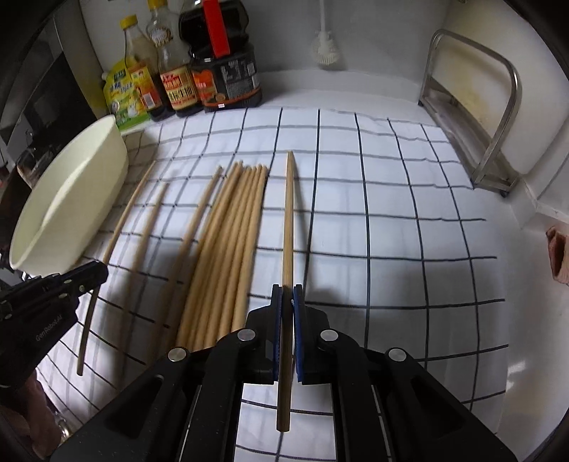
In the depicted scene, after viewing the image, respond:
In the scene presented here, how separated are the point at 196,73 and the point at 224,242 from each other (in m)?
0.258

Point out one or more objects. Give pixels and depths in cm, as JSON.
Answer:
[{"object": "bench", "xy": [409, 199], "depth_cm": 17.7}]

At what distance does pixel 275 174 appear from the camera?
0.691 feet

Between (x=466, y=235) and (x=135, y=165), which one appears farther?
(x=135, y=165)

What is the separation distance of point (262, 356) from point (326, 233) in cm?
12.2

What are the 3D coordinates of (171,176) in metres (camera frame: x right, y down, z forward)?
(-0.138, -0.080, 0.230)

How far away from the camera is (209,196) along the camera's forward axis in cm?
20.5

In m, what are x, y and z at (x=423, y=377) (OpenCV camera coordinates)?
(0.043, 0.042, 0.049)

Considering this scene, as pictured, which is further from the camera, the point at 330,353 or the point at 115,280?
the point at 115,280

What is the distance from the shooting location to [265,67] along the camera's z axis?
11.45 inches

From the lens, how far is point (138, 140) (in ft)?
0.896

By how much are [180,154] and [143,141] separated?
10.5 centimetres

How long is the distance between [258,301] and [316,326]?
0.245 feet

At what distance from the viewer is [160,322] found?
147mm

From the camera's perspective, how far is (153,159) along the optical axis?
25.8cm

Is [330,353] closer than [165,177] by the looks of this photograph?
Yes

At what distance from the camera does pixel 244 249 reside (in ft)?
0.560

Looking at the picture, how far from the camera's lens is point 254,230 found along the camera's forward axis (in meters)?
0.179
